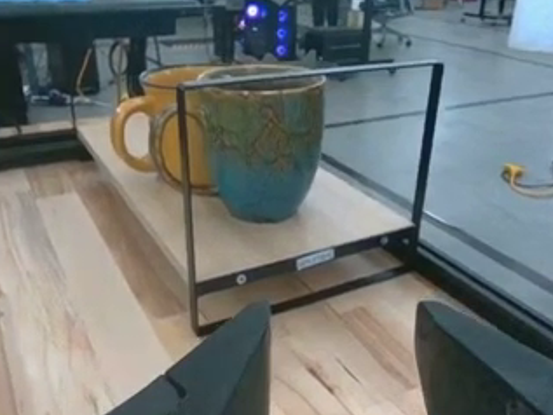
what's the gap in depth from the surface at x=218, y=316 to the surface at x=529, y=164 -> 2.8 m.
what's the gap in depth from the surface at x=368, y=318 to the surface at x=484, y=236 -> 2.0 m.
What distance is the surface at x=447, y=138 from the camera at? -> 3.7 m.
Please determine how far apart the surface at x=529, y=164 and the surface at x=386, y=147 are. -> 0.8 m.
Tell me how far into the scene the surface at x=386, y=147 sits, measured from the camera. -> 3.5 m.
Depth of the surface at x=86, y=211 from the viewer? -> 0.6 m.
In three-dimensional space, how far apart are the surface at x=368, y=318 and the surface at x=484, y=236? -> 2.2 m.
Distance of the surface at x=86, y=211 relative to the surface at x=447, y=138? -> 3.4 m.
